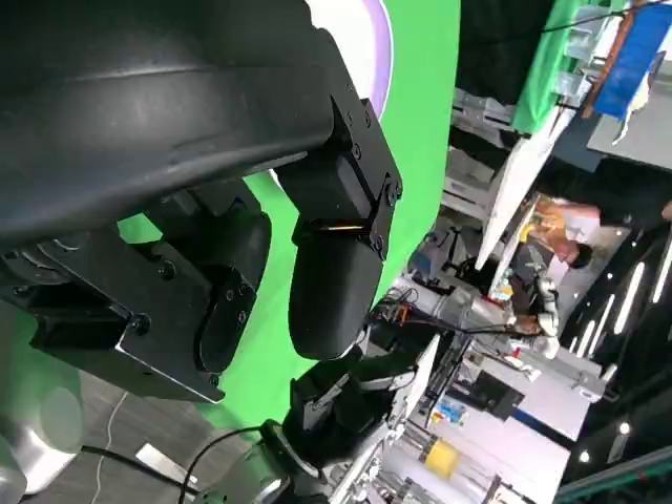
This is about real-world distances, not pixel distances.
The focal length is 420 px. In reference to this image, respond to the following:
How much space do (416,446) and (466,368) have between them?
156.0cm

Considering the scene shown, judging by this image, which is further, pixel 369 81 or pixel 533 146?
pixel 533 146

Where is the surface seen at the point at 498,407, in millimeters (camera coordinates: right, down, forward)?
(1128, 1119, 2967)

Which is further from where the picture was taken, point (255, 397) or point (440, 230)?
point (440, 230)

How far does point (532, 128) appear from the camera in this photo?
3.288 feet

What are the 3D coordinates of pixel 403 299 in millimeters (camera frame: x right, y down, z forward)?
(415, 312, 2786)

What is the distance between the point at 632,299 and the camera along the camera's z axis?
3482mm

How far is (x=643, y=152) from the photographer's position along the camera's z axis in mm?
1175

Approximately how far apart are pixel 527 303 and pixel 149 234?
251.8 cm

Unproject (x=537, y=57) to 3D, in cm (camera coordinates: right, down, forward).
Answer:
(42.0, -42.4, 88.1)

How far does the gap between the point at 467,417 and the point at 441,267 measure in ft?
3.879

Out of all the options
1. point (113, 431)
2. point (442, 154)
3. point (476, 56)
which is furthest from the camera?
point (113, 431)

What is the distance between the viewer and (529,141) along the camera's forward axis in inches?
46.09

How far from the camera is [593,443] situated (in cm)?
322.7

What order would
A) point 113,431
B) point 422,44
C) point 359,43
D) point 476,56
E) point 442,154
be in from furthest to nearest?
point 113,431
point 476,56
point 442,154
point 422,44
point 359,43

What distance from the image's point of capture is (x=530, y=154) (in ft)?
4.259

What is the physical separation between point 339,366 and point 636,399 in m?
3.766

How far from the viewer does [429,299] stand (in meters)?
2.742

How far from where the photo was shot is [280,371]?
0.576 metres

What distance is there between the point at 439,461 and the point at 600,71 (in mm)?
1424

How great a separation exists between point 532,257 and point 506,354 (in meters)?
0.730

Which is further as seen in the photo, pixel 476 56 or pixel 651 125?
pixel 651 125

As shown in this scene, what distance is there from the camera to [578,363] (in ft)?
8.362
